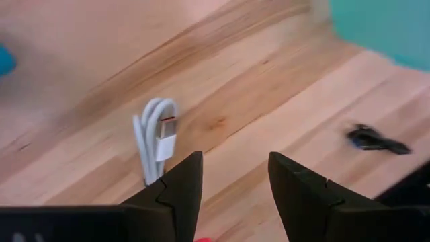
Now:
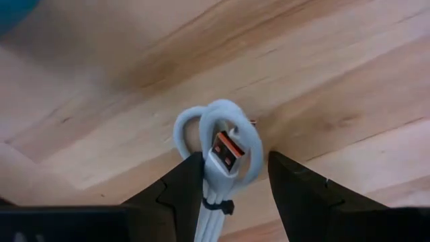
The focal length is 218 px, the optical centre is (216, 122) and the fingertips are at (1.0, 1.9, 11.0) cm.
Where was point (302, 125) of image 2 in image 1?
[196, 128]
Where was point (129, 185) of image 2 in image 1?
[78, 194]
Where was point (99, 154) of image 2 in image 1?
[52, 171]
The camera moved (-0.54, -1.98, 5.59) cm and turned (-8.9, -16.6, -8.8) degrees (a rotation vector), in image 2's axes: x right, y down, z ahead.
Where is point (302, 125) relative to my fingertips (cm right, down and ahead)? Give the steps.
Same point in image 1: (196, 128)
Lens distortion: small
Corrected for the turn = (196, 128) rotated by (8.9, 16.6, 8.8) degrees = (262, 95)
Shift in x = 262 - 302 = -40 px
Pixels from centre = 262 - 216 = 46 px
Depth = (focal length * move right - pixels from centre * move ahead) / shift = (218 * (-0.54) - 46 * 5.59) / (-40) = (-117.72 - 257.14) / (-40) = -374.86 / (-40) = 9.4 cm
Right of the camera = (x - centre x) * depth / focal length = (302 - 216) * 9.4 / 218 = 3.7 cm
Down from the camera = (y - centre y) * depth / focal length = (125 - 122) * 9.4 / 218 = 0.1 cm
From the fingertips = (right, down, depth) - fingertips = (3.7, 0.1, 9.4) - (1.0, 1.9, 11.0) = (2.7, -1.8, -1.6) cm
If I closed now, would that point be between the fingertips? no
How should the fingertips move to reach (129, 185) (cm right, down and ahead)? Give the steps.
Same point in image 1: (78, 194)
Lens distortion: small
Corrected for the turn = (78, 194) rotated by (8.9, 16.6, 8.8) degrees = (152, 137)
Shift in y = 137 - 185 = -48 px
Pixels from centre = 137 - 122 = 15 px
Depth = (focal length * move down - pixels from centre * move ahead) / shift = (218 * (-1.98) - 15 * 5.59) / (-48) = (-431.64 - 83.85) / (-48) = -515.49 / (-48) = 10.7 cm
Right of the camera = (x - centre x) * depth / focal length = (129 - 216) * 10.7 / 218 = -4.3 cm
Down from the camera = (y - centre y) * depth / focal length = (185 - 122) * 10.7 / 218 = 3.1 cm
From the fingertips = (right, down, depth) - fingertips = (-4.3, 3.1, 10.7) - (1.0, 1.9, 11.0) = (-5.3, 1.2, -0.3) cm
If I closed now, would that point be between the fingertips? no
